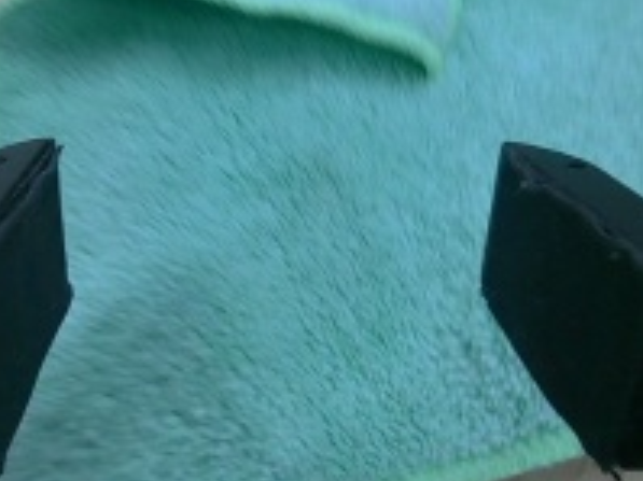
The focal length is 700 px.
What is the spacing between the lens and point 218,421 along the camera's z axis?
127mm

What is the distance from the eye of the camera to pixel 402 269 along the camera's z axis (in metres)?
0.155

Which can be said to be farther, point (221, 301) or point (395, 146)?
point (395, 146)

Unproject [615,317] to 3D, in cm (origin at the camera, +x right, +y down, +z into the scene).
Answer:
(3.1, 0.8, 7.9)

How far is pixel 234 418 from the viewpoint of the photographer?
129 mm

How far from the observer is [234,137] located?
162mm

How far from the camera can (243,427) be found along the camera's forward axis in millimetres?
132

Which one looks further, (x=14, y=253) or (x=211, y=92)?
(x=211, y=92)

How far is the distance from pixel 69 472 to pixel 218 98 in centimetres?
9.1

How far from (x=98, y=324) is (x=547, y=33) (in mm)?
146

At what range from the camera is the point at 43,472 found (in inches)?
4.45

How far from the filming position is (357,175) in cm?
16.5

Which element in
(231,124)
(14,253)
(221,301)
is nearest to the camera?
(14,253)

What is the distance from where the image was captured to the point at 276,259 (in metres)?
0.150

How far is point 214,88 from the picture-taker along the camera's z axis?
0.549ft

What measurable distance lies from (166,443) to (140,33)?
0.100 metres

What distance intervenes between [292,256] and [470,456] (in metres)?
0.054

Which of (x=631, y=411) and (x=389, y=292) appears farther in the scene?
(x=389, y=292)

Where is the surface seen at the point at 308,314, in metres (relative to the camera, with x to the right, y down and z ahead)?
(-0.003, 0.015, 0.144)

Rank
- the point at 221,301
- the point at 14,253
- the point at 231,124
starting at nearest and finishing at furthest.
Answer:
the point at 14,253, the point at 221,301, the point at 231,124

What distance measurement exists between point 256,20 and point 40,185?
10.6cm

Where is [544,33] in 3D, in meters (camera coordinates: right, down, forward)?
(0.061, -0.058, 0.201)
